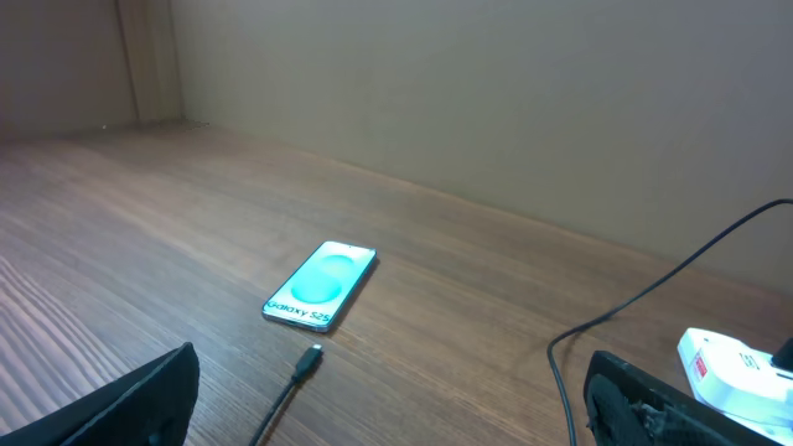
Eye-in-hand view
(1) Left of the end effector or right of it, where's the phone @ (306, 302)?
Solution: left
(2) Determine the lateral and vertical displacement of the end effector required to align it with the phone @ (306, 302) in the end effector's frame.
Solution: left: 8.3 cm, down: 15.7 cm
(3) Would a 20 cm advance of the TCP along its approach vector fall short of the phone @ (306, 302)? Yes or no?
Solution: yes
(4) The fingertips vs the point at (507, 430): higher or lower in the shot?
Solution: higher
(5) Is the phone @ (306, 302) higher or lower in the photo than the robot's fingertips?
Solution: higher
